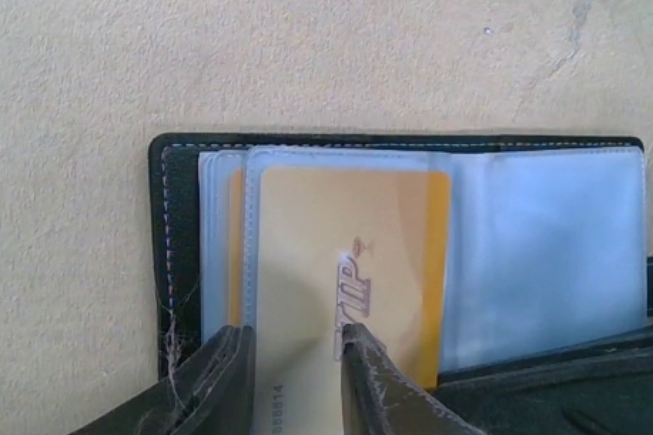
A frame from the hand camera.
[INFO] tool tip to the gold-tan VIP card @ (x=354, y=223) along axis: 2.9 centimeters
